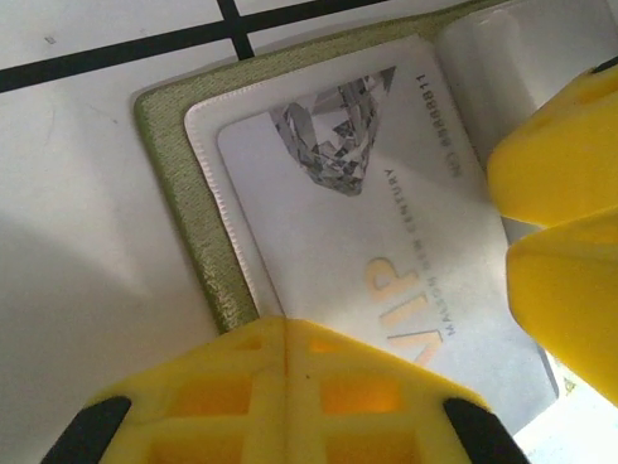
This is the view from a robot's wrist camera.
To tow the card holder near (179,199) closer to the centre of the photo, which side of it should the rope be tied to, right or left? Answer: Right
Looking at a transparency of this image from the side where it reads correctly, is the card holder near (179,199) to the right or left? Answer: Left
